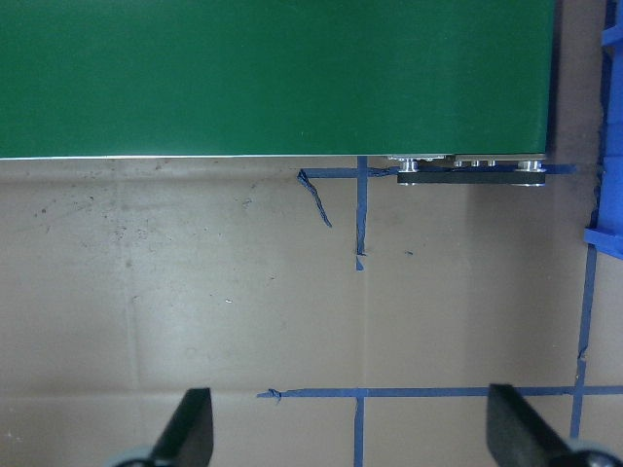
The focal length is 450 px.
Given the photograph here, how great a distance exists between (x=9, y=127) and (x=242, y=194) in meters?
0.210

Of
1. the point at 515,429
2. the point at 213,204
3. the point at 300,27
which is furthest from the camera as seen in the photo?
the point at 213,204

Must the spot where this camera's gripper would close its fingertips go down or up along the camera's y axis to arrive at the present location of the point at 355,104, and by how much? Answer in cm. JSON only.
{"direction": "up", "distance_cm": 16.5}

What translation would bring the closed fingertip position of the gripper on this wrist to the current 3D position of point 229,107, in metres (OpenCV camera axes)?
(-0.082, -0.163, 0.219)

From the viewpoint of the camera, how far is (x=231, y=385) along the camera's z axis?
0.496m

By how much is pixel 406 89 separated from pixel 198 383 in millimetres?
370

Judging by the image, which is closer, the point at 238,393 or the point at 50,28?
the point at 50,28

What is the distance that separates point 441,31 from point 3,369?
1.842ft

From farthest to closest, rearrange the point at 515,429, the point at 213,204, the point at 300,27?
the point at 213,204, the point at 300,27, the point at 515,429

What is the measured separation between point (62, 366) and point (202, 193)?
0.250 m

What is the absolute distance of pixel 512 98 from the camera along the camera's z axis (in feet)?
1.230

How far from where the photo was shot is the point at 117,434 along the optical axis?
0.508 m

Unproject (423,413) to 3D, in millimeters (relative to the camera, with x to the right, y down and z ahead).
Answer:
(121, 199, 498)

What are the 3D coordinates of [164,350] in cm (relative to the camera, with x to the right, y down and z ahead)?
(-16.2, 12.7, 49.1)

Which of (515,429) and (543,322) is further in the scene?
(543,322)

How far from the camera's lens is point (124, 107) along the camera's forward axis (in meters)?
0.381

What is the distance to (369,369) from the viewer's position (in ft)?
1.610

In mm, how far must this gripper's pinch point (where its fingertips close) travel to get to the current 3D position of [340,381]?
350

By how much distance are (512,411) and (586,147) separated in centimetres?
41.1

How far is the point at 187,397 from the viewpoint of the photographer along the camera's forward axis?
0.138 m

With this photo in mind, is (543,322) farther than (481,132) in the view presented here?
Yes

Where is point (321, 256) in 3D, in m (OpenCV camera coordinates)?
(0.009, 0.024, 0.471)

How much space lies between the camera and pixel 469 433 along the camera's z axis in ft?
1.643

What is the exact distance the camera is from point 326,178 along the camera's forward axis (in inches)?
18.03

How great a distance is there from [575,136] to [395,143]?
20.3 cm

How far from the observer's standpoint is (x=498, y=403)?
13.5cm

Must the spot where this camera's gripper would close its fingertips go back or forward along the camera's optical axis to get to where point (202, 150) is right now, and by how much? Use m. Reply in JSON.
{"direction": "forward", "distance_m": 0.224}
